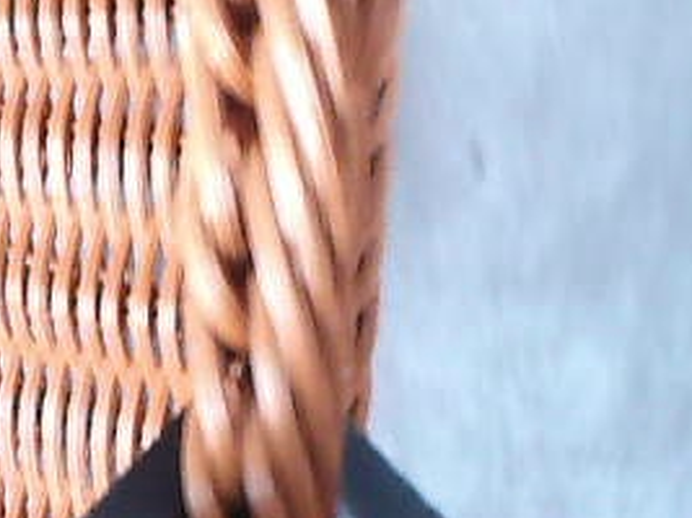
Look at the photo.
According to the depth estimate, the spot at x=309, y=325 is nine centimetres from the camera.
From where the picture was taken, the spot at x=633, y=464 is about twenty-four centimetres away.
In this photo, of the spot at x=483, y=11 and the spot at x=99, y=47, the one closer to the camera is the spot at x=99, y=47.
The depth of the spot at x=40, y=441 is eighteen centimetres.
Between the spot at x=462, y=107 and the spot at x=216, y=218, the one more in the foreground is the spot at x=216, y=218.
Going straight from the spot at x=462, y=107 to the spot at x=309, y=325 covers eighteen centimetres.
